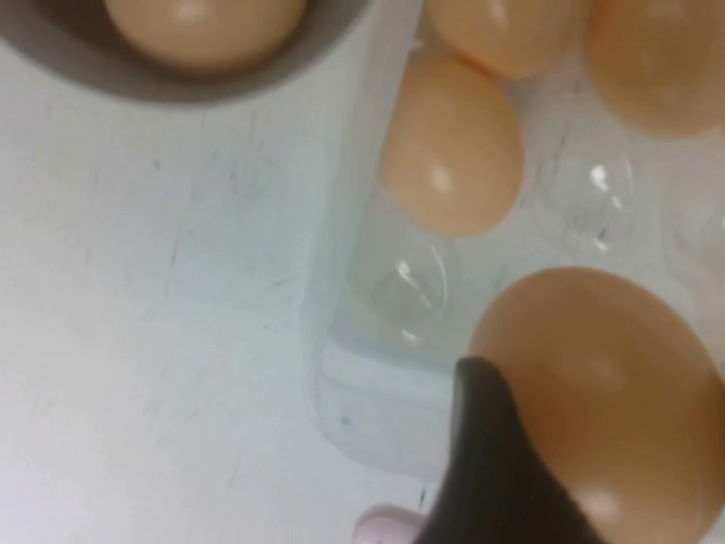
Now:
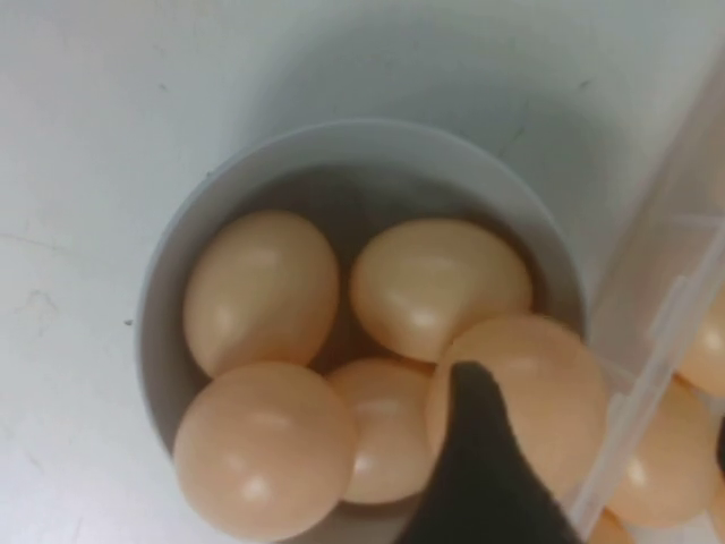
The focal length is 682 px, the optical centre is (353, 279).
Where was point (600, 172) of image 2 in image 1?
out of view
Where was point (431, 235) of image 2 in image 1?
out of view
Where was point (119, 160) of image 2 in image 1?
out of view
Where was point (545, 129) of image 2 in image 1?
out of view
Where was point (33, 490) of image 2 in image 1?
out of view
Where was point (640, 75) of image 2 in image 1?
out of view
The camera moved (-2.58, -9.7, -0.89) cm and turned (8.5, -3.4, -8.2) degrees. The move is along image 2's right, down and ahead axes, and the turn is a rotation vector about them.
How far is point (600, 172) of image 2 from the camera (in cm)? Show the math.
Same point in image 1: out of view, so can't triangulate
Depth ≈ 23.9 cm
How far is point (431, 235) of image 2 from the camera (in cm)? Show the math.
Same point in image 1: out of view, so can't triangulate
Depth ≈ 19.6 cm
